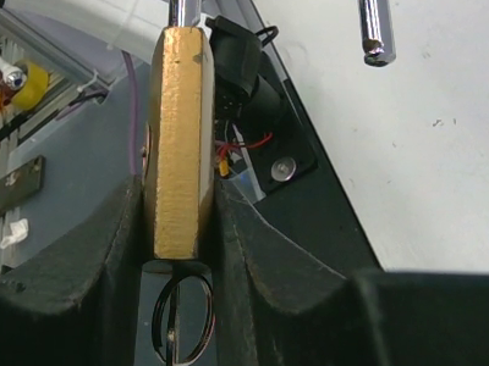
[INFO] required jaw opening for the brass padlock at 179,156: 0.014 m.
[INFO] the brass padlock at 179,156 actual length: 0.052 m.
